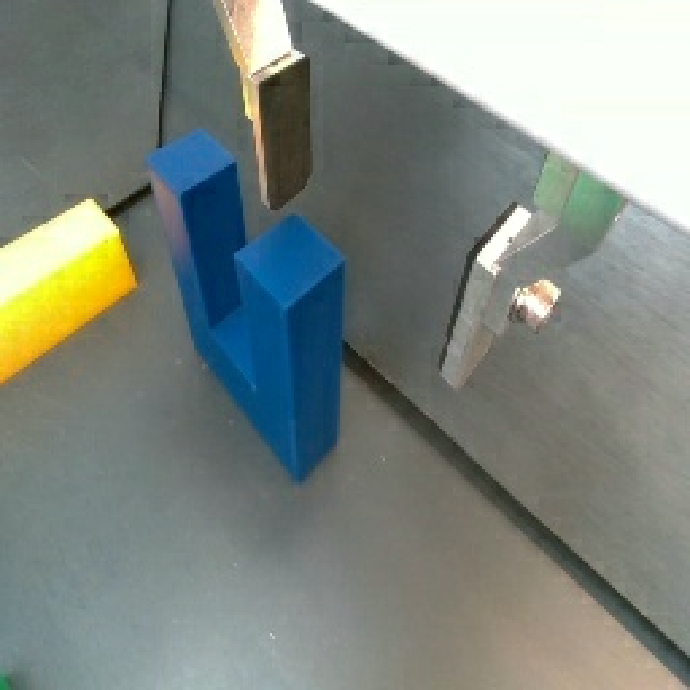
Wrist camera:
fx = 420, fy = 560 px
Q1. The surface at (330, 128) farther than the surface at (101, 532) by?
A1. 6 centimetres

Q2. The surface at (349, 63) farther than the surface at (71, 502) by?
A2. 5 centimetres

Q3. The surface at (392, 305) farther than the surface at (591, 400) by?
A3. 5 centimetres

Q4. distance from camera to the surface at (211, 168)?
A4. 19 centimetres

